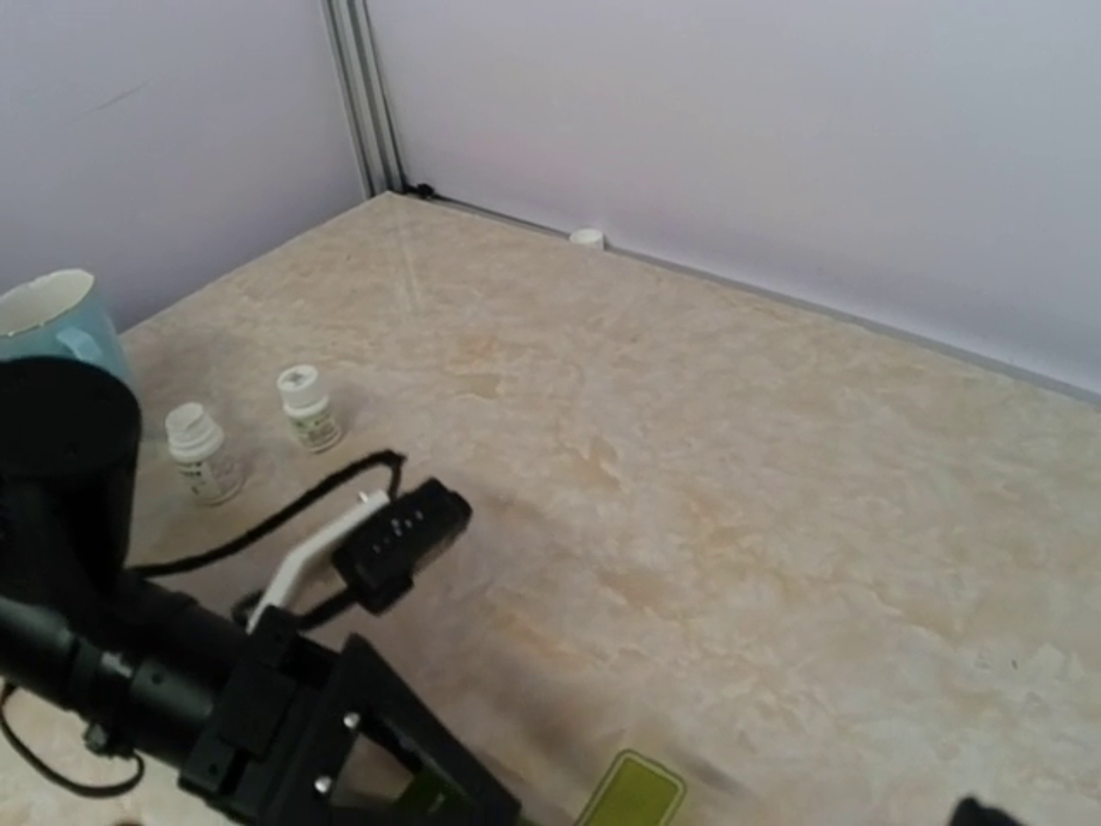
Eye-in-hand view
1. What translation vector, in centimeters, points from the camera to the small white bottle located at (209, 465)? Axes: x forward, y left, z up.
(50.0, 19.7, -3.1)
